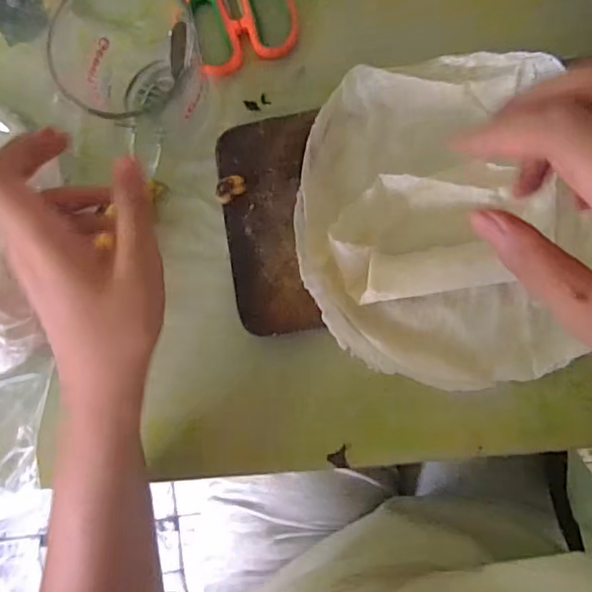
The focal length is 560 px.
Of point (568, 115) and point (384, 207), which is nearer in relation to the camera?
point (568, 115)

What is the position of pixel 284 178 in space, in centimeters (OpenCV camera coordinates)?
(-0.7, -7.5, 34.9)

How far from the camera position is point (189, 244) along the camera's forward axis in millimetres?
368

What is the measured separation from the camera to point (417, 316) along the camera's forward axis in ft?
1.098

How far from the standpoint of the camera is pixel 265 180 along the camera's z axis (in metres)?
0.350

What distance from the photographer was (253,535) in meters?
0.494

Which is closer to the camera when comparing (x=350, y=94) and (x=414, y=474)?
(x=350, y=94)

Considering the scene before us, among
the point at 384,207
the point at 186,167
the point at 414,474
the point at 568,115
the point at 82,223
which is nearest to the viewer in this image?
the point at 568,115

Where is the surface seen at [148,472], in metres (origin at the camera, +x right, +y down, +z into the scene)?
(-0.089, 0.105, 0.344)

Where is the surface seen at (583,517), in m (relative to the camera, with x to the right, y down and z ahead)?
(0.233, 0.178, 0.475)

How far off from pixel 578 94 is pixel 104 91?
263 millimetres

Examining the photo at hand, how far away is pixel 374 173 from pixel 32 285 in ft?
0.650

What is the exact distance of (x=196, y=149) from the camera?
36.3 cm

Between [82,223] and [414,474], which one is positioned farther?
[414,474]

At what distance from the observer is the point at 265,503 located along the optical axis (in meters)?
0.485

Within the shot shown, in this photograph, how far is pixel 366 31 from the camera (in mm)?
363

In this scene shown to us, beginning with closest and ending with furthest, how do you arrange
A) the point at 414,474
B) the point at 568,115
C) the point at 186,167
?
the point at 568,115
the point at 186,167
the point at 414,474

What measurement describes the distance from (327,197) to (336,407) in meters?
0.128

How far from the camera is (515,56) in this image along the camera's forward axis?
32.4 centimetres

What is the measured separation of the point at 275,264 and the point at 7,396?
190mm

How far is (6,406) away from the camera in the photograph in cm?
36.0

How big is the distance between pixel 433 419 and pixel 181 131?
0.789ft

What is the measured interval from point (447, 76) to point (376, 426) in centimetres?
21.6
